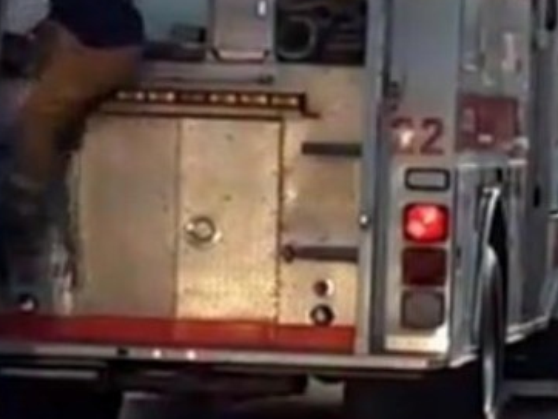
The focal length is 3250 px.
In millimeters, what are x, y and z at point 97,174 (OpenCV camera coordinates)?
(-774, -148, 13926)

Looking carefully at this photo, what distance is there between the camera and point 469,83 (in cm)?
1431

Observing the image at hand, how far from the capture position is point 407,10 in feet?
45.7

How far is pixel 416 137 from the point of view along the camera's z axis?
13.8 m

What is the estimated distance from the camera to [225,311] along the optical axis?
13.9 m

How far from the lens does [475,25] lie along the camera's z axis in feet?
47.6

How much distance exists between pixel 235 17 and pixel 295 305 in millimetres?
1280

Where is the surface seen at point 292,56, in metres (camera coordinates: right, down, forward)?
(0.06, -0.66, 14.00)

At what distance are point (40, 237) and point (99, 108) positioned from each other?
1.99 ft

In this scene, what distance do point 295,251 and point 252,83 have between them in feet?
2.43

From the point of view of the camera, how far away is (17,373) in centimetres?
1420

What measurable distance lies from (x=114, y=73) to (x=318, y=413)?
3.97 meters

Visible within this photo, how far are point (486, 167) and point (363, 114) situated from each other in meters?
1.21

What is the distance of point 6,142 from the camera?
14073 mm

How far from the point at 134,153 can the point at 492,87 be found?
200 cm

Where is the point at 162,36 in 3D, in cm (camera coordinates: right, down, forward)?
(-51, -76, 1421)

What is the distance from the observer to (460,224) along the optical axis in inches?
555

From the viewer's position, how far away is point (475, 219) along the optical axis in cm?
1454
